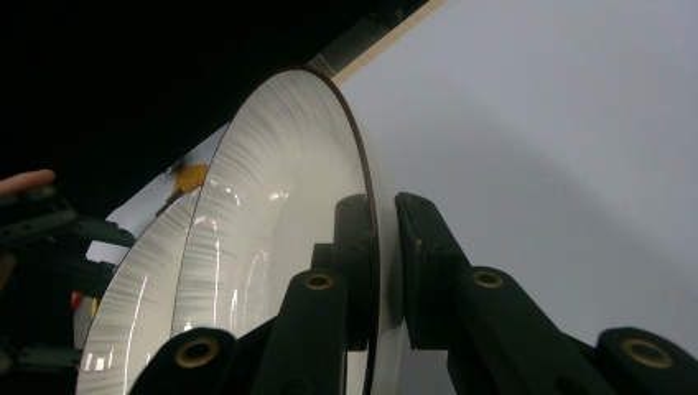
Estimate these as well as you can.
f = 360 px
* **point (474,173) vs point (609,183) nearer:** Point (609,183).
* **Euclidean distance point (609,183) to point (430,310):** 0.141 m.
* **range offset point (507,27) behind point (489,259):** 0.059 m.
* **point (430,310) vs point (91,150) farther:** Point (91,150).
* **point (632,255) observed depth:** 0.150 m.
